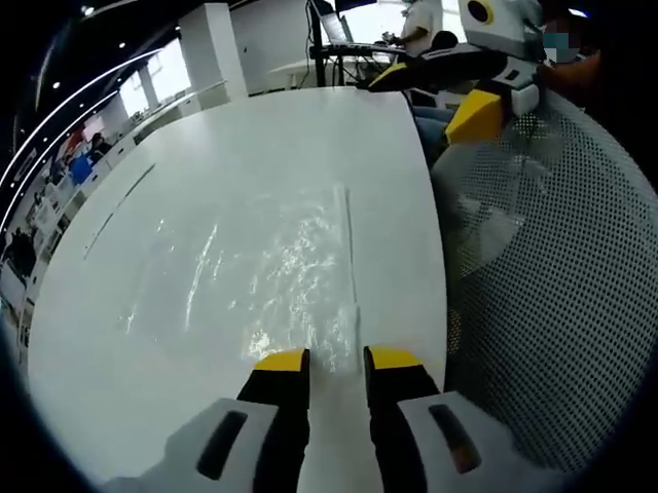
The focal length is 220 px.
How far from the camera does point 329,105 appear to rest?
417 millimetres

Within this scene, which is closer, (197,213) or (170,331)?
(170,331)

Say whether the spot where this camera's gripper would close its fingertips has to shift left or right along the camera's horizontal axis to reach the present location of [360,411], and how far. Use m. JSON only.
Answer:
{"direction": "right", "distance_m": 0.018}

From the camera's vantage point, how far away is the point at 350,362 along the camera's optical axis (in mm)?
122

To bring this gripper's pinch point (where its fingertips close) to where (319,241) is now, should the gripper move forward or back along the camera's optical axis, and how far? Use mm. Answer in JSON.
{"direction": "forward", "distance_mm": 56}

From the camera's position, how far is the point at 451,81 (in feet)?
0.482

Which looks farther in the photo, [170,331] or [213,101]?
[213,101]

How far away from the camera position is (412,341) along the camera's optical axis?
0.125m

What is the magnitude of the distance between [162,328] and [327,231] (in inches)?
6.87

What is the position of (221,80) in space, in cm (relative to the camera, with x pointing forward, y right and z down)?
(279.2, -213.3, -314.6)

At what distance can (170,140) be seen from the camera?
47.6cm

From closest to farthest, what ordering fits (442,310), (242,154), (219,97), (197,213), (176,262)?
(442,310) → (176,262) → (197,213) → (242,154) → (219,97)

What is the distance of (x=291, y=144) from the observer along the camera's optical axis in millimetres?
298

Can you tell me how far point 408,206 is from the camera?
0.650 ft

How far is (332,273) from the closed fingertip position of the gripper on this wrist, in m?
0.048

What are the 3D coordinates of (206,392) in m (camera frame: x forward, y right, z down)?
(0.108, -0.091, 0.103)

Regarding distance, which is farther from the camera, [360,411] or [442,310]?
[442,310]

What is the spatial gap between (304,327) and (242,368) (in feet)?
0.176

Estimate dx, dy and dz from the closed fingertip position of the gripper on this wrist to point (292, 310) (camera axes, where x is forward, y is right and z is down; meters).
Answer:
(0.022, -0.027, -0.006)

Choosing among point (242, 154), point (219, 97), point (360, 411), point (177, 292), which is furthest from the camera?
point (219, 97)

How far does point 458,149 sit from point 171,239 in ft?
1.109

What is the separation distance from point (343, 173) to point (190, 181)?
0.237m

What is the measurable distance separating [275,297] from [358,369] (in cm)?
7.8

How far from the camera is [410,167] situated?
0.238 m

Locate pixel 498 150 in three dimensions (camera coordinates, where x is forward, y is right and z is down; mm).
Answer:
(141, 148, -87)

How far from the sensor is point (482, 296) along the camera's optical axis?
0.141 meters

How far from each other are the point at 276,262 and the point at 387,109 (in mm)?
397
